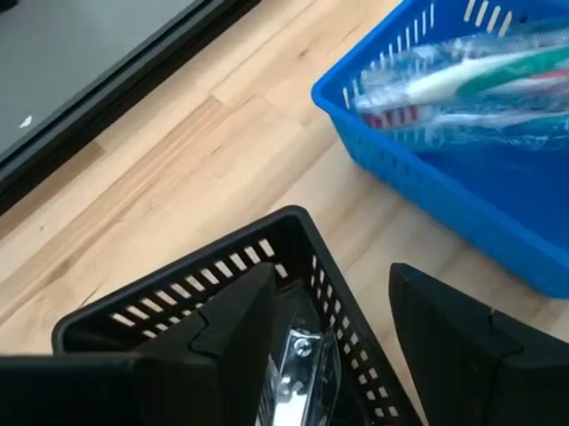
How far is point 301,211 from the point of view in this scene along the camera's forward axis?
154 millimetres

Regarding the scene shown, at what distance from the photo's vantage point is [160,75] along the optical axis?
27.1 cm

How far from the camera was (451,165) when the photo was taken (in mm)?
206

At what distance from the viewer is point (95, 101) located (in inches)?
9.99

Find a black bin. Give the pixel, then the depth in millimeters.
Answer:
(154,301), 164 millimeters

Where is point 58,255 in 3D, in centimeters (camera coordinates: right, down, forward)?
(-13.2, 2.5, 22.9)

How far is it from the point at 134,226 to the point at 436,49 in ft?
0.622

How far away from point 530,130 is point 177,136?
7.81 inches

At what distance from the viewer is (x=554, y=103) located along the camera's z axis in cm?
16.2

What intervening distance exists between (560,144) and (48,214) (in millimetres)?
283

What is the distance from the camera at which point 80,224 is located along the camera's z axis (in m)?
0.235

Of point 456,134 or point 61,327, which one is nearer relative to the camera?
point 61,327

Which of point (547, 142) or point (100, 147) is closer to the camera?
point (547, 142)

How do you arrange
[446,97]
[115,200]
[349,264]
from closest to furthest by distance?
1. [446,97]
2. [349,264]
3. [115,200]

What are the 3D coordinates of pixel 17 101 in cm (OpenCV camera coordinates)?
(-102.0, -42.8, 149.8)

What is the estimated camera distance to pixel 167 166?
0.793 ft

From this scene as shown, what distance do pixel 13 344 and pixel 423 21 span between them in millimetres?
282

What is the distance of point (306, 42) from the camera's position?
0.266 meters
